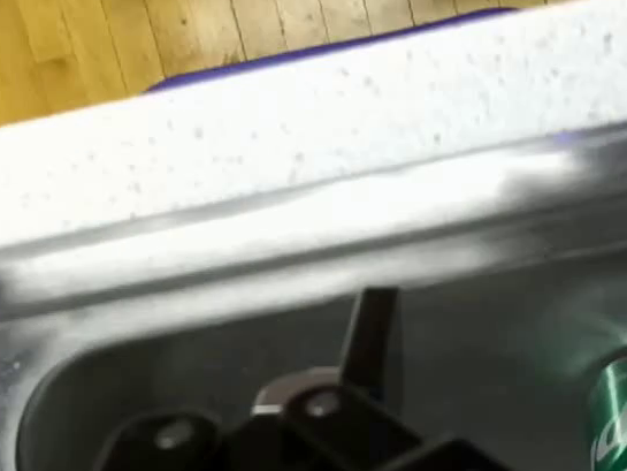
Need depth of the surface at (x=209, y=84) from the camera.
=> Maybe 28.7 centimeters.
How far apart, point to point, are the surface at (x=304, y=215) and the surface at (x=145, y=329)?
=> The distance is about 7.1 centimeters.
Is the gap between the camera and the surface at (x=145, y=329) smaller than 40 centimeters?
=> yes
